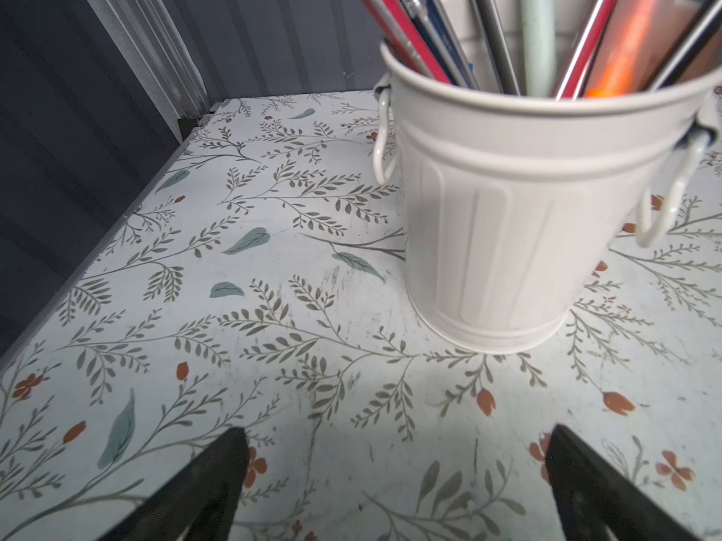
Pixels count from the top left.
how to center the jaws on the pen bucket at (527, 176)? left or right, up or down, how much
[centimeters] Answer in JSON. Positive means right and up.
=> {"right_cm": 3.4, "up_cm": 7.3}
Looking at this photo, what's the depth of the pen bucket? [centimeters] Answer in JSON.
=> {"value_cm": 7.8}
